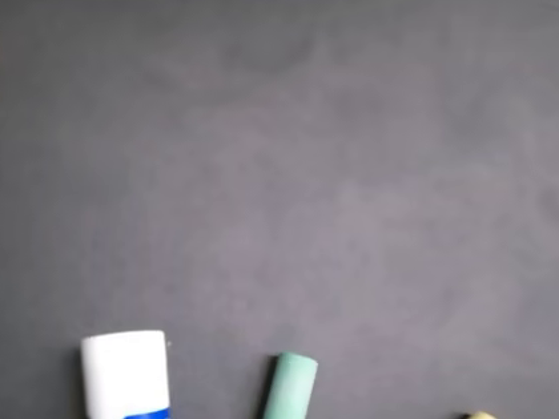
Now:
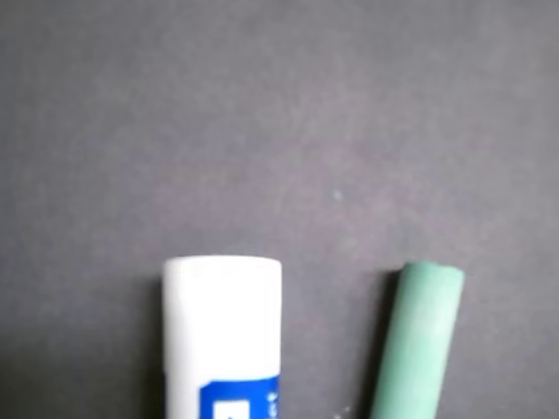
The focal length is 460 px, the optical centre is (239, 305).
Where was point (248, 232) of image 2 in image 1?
[175, 324]
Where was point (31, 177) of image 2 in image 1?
[24, 278]
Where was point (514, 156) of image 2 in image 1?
[358, 283]
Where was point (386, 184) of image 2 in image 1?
[272, 297]
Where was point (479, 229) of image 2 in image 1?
[334, 331]
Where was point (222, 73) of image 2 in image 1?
[165, 218]
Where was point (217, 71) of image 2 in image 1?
[162, 216]
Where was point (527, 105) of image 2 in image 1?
[368, 251]
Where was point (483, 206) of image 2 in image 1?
[337, 316]
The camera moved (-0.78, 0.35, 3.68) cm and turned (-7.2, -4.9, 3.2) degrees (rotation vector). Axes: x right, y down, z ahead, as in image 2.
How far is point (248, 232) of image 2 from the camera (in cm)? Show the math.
Match in image 1: (175, 324)
Lens distortion: small
Corrected for the turn = (175, 324) rotated by (7.2, 4.9, -3.2) degrees = (214, 269)
Parallax in y = 269 - 232 = 37 px
Pixels from centre = 269 - 305 = -36 px
Depth = (focal length * move down - pixels from centre * move ahead) / parallax = (460 * 0.35 - (-36) * 3.68) / 37 = (161 - (-132.48)) / 37 = 293.48 / 37 = 7.9 cm
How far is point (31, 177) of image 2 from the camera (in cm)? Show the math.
Match in image 1: (24, 278)
Lens distortion: small
Corrected for the turn = (24, 278) rotated by (7.2, 4.9, -3.2) degrees = (65, 232)
Parallax in y = 232 - 177 = 55 px
Pixels from centre = 232 - 305 = -73 px
Depth = (focal length * move down - pixels from centre * move ahead) / parallax = (460 * 0.35 - (-73) * 3.68) / 55 = (161 - (-268.64)) / 55 = 429.64 / 55 = 7.8 cm
